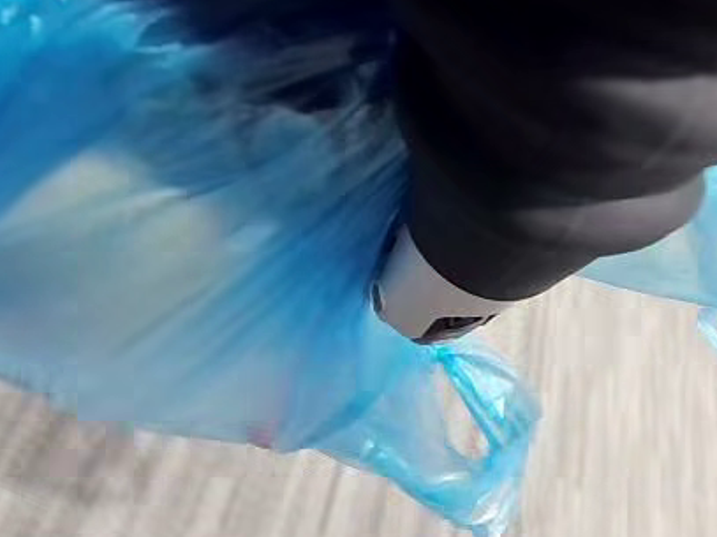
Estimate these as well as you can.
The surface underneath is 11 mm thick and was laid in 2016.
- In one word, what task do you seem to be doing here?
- Grasping
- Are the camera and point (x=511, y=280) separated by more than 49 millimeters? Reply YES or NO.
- YES.
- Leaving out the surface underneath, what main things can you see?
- A blue plastic bag and a dark rounded object with a pale end
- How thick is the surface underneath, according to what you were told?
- 11 mm
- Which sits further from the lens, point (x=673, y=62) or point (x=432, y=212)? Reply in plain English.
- Point (x=432, y=212), I'd say.
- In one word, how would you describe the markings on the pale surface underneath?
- Streaked
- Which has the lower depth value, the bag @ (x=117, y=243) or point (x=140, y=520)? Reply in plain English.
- That would be the bag @ (x=117, y=243).
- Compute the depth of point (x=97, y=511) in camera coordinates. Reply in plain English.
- The camera is 627 millimeters from point (x=97, y=511).
